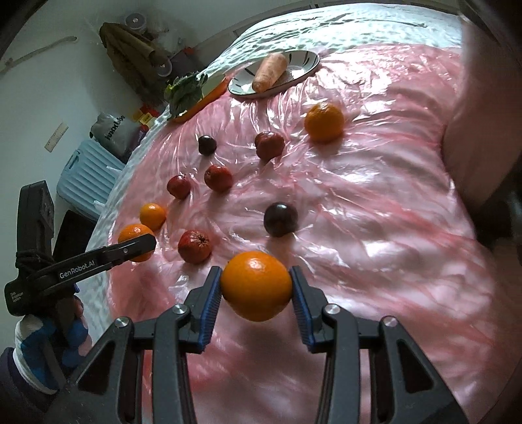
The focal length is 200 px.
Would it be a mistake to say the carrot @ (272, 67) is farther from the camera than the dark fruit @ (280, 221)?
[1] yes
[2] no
[2] no
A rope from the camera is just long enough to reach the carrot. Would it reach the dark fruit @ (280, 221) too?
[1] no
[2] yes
[2] yes
